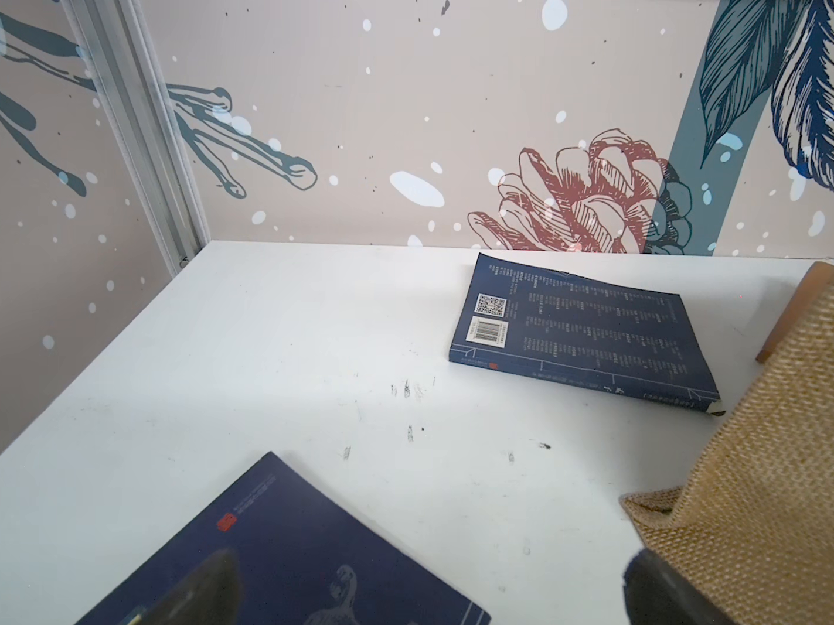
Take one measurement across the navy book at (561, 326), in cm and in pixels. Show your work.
Actual span ≈ 18.5 cm
Opposite edges: (464, 307), (702, 355)
Span in the image = √((702 − 464)² + (355 − 307)²) = 243 px
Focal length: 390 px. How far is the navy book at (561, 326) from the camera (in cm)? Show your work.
Depth = focal length × actual span / span in the image = 390 × 18.5 / 243 = 29.7 cm
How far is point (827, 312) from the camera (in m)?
0.109
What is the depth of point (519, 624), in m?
0.173
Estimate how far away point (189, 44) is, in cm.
37.4
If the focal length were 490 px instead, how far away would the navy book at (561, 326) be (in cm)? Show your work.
Depth = focal length × actual span / span in the image = 490 × 18.5 / 243 = 37.3 cm
